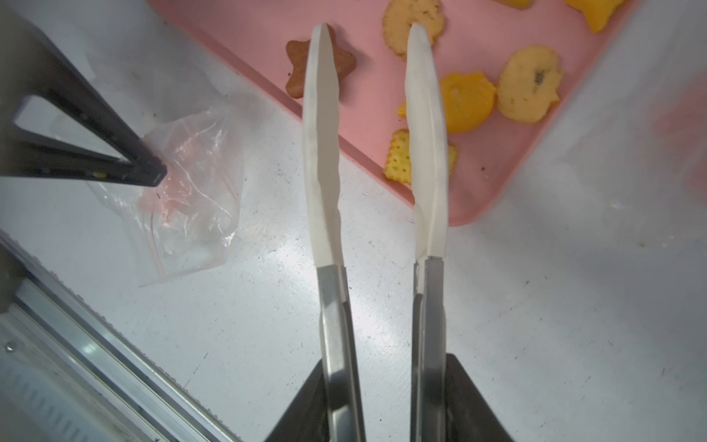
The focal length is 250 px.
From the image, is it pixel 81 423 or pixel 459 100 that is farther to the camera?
pixel 81 423

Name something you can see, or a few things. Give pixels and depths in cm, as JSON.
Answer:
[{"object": "star", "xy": [345, 63], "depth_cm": 17.8}]

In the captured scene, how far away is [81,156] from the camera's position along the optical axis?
14.9 cm

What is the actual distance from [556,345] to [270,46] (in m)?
0.305

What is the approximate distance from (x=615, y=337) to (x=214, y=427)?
0.341 m

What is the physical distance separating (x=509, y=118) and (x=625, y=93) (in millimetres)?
79

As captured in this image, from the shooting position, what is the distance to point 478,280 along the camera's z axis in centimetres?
19.0

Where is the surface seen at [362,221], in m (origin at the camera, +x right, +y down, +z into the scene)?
(-0.003, -0.005, 0.195)

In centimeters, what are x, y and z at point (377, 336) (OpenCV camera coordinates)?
(0.9, 8.3, 20.3)

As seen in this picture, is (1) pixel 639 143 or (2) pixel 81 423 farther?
(2) pixel 81 423

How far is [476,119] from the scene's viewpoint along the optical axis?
0.168 metres

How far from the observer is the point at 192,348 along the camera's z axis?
224 millimetres

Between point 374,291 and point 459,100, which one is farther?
point 374,291

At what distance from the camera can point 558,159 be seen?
176 mm

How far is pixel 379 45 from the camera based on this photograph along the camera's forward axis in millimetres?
181

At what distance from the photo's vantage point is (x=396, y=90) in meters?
0.182

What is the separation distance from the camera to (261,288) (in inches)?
8.32

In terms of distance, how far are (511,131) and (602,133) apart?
0.061 metres
